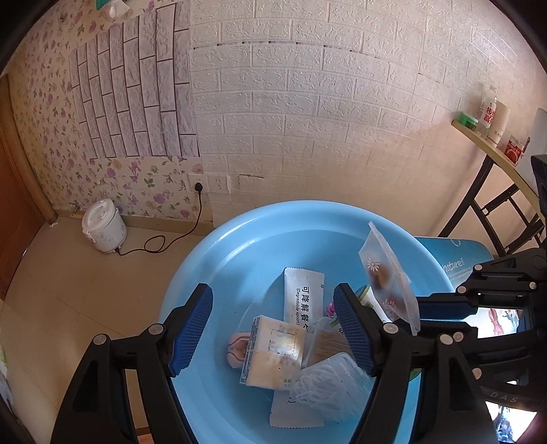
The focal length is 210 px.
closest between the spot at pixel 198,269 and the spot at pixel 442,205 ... The spot at pixel 198,269
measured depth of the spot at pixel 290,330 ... 17.1 centimeters
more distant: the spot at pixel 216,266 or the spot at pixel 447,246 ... The spot at pixel 447,246
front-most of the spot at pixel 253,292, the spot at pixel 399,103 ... The spot at pixel 253,292
